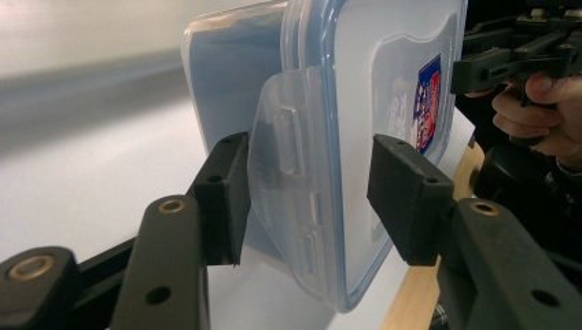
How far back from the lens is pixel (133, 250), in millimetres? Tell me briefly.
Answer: Seen from the camera, pixel (133, 250) lies at a depth of 60 millimeters.
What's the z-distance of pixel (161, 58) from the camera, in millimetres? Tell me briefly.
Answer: Looking through the camera, pixel (161, 58) is about 234 millimeters away.
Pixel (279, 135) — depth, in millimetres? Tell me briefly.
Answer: Looking through the camera, pixel (279, 135) is about 107 millimeters away.
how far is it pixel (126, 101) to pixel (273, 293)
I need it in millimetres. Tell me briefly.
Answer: Straight-line distance, pixel (126, 101) to pixel (273, 293): 165 millimeters.
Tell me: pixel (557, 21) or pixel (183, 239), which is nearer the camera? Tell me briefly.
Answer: Of pixel (557, 21) and pixel (183, 239), nearest the camera position is pixel (183, 239).
